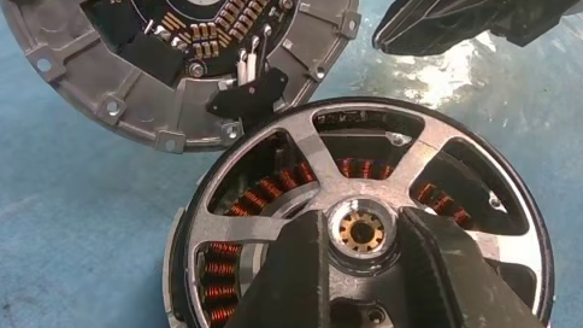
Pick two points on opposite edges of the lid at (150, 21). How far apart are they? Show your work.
Actual size ≈ 9.3 cm
Edges: (7, 21), (359, 21)
Size in pixels = 359 − 7 = 352 px
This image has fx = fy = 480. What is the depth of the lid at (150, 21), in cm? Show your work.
Depth = focal length × actual size / size in pixels = 480 × 9.3 / 352 = 12.7 cm
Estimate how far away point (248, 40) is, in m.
0.133
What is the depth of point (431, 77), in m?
0.285
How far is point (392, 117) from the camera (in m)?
0.127
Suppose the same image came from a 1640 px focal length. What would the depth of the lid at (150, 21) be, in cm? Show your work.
Depth = focal length × actual size / size in pixels = 1640 × 9.3 / 352 = 43.3 cm
